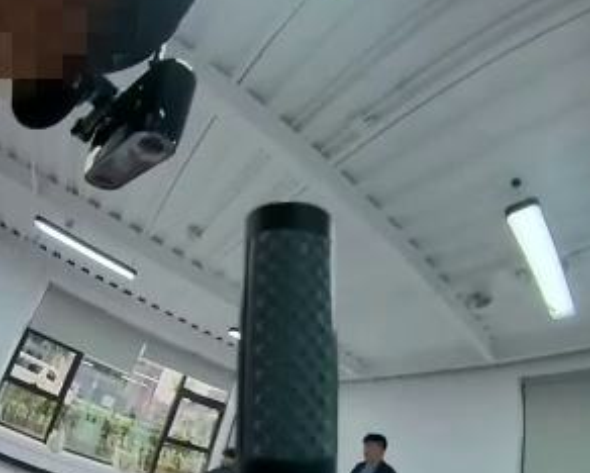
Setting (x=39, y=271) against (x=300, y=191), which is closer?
(x=300, y=191)

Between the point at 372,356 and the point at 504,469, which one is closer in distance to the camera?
the point at 504,469

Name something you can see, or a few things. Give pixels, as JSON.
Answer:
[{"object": "textured handle", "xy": [291, 350]}]

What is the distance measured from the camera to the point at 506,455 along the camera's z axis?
80.98 inches

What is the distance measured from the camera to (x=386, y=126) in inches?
63.08

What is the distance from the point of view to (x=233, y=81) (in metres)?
1.616

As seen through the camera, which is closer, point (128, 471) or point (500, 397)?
point (500, 397)

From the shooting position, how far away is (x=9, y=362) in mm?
2957

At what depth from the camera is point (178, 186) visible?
2.277 metres

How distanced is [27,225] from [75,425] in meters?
2.810

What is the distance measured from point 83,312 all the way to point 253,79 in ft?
13.659

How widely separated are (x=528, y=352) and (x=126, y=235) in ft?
13.293

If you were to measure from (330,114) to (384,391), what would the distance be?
342.2 cm

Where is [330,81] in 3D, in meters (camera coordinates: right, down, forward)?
(0.171, -0.769, 1.516)

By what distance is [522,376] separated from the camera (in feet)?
8.075

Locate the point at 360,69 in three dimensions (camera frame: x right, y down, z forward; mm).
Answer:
(304, -802, 1438)

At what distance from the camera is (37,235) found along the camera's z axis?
11.211ft

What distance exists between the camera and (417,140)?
160.7cm
